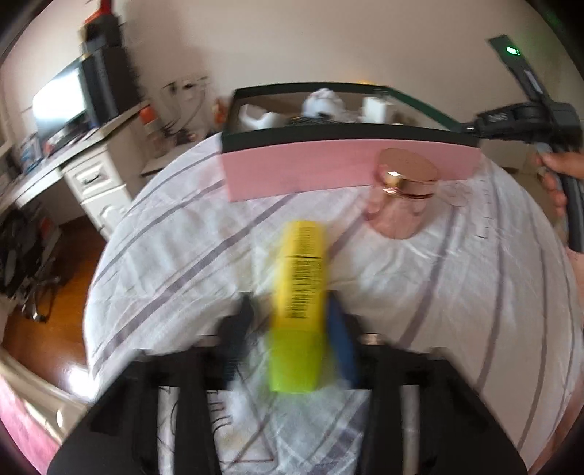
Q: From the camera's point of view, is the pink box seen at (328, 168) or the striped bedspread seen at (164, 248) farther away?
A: The pink box.
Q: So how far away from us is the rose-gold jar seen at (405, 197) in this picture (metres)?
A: The rose-gold jar seen at (405, 197) sits about 0.124 m away.
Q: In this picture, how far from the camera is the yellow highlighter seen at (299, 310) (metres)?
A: About 0.102 m from the camera.
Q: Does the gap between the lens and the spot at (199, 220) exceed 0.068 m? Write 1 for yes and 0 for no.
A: 1
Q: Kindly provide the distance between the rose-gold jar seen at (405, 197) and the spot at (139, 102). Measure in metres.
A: Just about 1.304 m.
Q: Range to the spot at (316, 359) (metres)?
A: Roughly 0.089 m.
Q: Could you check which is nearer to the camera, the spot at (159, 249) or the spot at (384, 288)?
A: It's the spot at (384, 288).
